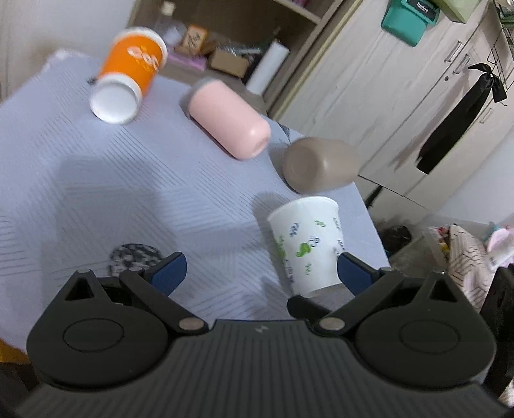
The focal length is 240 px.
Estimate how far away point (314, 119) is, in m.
0.65
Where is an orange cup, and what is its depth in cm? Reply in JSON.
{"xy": [138, 54], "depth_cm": 21.5}
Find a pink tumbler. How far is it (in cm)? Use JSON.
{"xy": [233, 122], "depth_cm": 26.2}
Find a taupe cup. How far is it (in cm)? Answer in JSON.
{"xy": [316, 164], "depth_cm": 27.1}
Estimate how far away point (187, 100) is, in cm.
27.5
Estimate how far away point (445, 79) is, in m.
0.53
